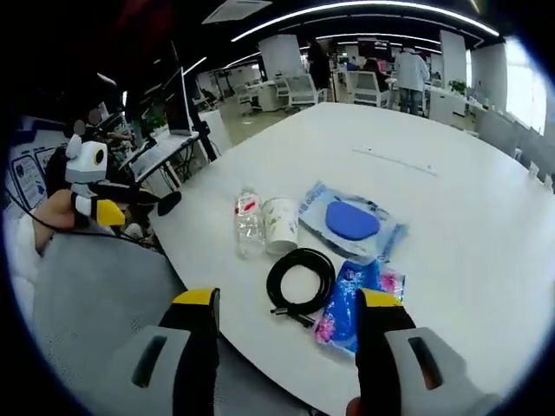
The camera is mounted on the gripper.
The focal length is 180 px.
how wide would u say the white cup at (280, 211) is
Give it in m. 0.054
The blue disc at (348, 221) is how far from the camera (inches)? 12.6
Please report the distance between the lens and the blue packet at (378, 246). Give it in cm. 27.0
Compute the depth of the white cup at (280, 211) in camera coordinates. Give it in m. 0.301
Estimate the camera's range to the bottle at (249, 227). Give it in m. 0.315
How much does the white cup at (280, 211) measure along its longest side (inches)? 3.8
